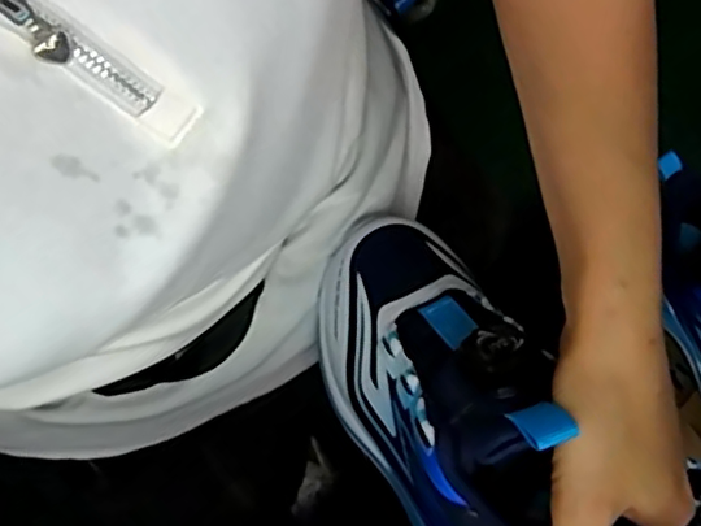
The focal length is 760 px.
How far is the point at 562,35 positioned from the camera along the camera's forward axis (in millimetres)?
267

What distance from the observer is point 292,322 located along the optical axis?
395 mm

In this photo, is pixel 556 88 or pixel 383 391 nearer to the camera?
pixel 556 88

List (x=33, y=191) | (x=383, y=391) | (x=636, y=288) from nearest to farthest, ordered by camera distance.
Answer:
(x=33, y=191) < (x=636, y=288) < (x=383, y=391)

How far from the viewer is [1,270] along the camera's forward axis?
199 millimetres

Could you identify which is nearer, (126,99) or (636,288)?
(126,99)

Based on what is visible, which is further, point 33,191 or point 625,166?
point 625,166

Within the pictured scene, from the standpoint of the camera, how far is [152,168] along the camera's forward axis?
21.8cm

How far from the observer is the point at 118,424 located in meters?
0.39

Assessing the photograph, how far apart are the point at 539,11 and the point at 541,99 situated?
3.2cm

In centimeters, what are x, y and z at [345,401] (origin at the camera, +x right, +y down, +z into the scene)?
(-0.1, 6.5, 36.5)

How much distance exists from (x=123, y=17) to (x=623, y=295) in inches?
6.87

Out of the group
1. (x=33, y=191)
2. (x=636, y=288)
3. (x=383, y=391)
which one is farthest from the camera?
(x=383, y=391)

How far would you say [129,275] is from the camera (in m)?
0.22

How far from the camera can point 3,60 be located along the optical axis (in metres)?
0.20

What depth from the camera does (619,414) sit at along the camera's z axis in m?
0.25

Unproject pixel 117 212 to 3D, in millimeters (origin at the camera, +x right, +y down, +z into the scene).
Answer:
(-60, -14, 212)

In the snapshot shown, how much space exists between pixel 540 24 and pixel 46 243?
0.18 metres

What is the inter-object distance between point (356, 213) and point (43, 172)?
221 mm

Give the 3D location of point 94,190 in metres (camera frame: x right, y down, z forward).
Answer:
(-0.065, -0.019, 0.208)

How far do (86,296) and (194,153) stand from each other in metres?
0.05

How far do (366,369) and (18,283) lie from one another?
17.5 cm

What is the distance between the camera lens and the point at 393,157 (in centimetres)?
42.2
